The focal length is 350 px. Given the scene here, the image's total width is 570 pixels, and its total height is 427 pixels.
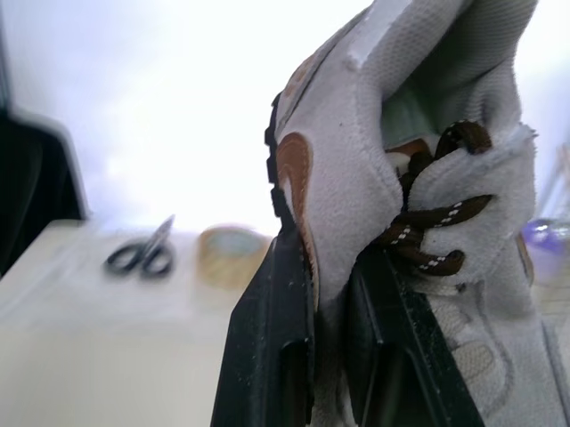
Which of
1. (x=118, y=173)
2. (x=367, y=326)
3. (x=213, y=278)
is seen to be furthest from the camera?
(x=118, y=173)

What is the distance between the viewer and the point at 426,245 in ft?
0.23

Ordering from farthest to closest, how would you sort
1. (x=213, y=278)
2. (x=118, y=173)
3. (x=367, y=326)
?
(x=118, y=173) → (x=213, y=278) → (x=367, y=326)

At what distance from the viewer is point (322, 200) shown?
0.07 meters

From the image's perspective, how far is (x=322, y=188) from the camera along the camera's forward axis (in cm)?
6.7

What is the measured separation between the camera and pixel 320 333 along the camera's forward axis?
2.75 inches

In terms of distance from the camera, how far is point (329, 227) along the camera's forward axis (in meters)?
0.07

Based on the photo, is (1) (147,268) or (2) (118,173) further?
(2) (118,173)

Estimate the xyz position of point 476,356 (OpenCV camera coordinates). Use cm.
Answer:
(4.3, 3.3, 7.8)

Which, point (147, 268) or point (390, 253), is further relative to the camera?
point (147, 268)

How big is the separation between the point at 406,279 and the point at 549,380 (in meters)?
0.04

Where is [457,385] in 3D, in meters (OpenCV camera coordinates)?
(0.027, 0.028, 0.055)

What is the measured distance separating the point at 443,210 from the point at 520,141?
0.058 feet

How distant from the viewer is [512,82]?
68 mm

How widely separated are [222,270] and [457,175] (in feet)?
1.34

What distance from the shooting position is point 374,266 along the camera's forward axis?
67mm

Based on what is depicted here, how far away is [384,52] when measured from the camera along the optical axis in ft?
0.21

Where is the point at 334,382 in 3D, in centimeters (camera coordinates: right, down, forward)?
(1.0, 3.6, 7.3)

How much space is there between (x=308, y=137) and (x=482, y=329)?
0.195 feet

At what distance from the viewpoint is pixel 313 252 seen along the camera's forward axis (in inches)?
2.68

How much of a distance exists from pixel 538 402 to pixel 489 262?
0.124 feet

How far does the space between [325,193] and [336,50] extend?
0.100 feet

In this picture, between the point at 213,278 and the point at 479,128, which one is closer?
the point at 479,128
